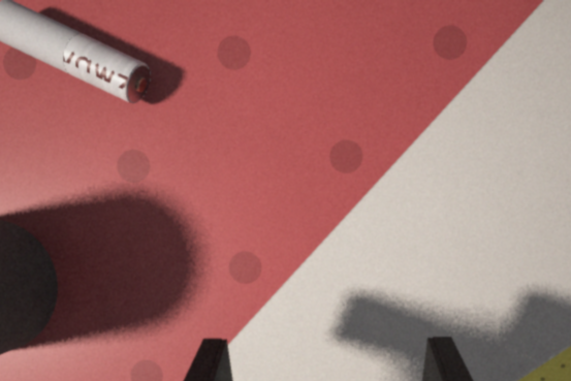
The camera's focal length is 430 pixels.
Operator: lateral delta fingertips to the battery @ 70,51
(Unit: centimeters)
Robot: About 8.4 centimeters to the left, I think.
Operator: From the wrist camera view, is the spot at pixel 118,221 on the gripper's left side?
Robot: yes
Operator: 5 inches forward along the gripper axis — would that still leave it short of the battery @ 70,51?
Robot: no
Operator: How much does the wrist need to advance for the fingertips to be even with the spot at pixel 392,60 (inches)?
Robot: About 3.0 inches.
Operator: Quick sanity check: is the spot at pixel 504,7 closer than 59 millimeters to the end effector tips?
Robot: no
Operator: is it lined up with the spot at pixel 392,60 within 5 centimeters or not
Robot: no
